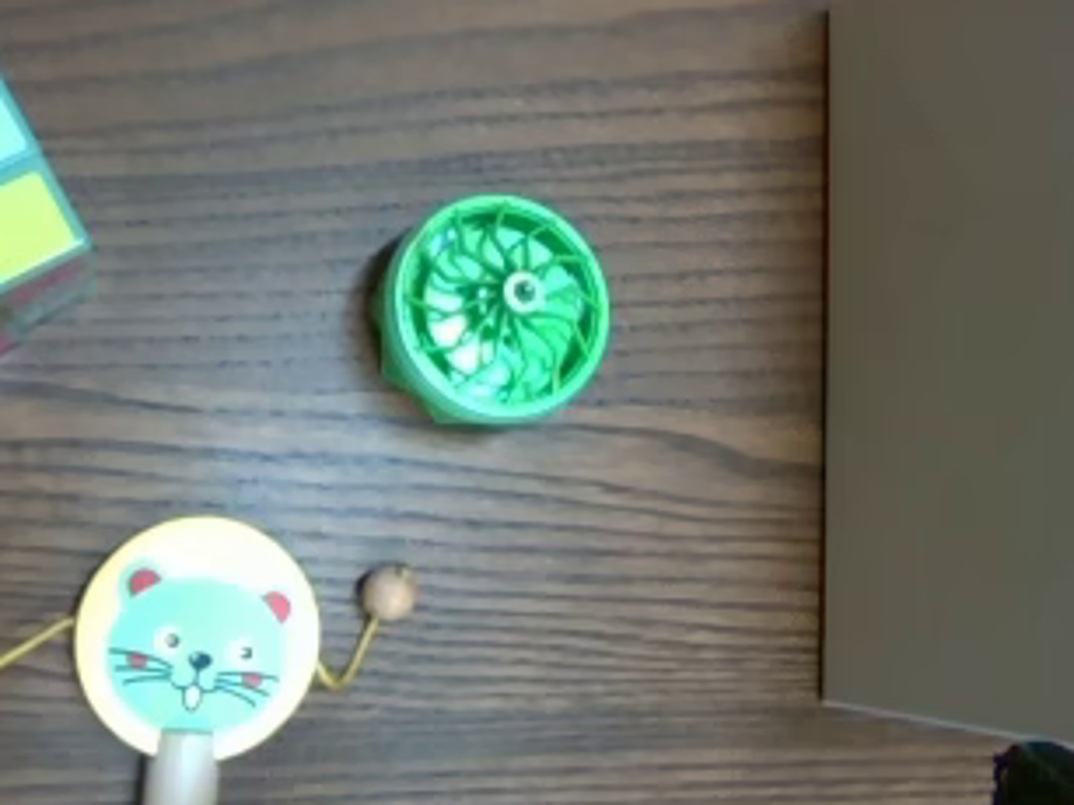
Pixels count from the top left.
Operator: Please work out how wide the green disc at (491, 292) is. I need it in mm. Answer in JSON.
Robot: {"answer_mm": 53}
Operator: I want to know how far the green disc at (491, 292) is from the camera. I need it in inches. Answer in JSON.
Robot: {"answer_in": 10.0}
